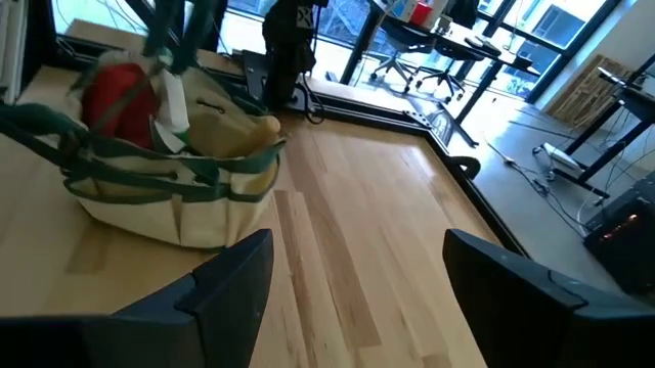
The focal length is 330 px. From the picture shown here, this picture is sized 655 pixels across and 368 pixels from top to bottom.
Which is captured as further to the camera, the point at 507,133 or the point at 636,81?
the point at 507,133

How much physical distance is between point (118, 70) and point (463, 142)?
10.937 ft

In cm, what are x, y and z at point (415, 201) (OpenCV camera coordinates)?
(14.2, 3.2, 58.6)

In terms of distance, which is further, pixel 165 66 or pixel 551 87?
pixel 551 87

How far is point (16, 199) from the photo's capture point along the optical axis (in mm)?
323

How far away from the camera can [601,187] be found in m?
3.338

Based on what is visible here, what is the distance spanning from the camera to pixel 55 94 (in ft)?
1.455

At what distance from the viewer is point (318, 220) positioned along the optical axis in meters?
0.465

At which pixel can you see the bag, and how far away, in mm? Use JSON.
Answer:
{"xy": [175, 175], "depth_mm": 270}

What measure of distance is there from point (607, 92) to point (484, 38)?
2.923m

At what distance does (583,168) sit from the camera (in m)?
3.399

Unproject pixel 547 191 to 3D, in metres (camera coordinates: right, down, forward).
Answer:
(1.993, 0.072, 3.090)

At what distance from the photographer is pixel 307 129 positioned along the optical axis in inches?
24.82

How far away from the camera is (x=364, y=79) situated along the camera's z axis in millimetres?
3472

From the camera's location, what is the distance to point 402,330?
383mm

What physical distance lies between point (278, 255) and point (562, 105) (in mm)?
5794

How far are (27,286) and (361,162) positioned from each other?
477 mm

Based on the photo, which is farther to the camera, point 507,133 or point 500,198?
point 507,133
